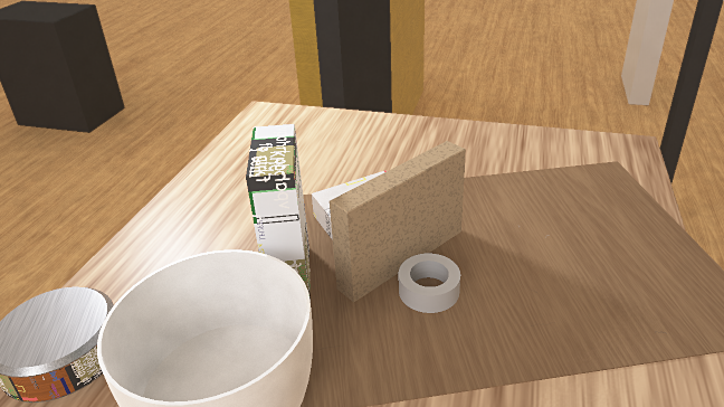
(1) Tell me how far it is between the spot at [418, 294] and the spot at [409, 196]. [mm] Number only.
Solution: 79
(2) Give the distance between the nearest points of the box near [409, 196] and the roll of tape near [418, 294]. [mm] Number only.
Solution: 7
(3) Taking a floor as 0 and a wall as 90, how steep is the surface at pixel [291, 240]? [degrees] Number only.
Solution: 90
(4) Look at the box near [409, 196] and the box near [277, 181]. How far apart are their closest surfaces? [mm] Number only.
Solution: 23
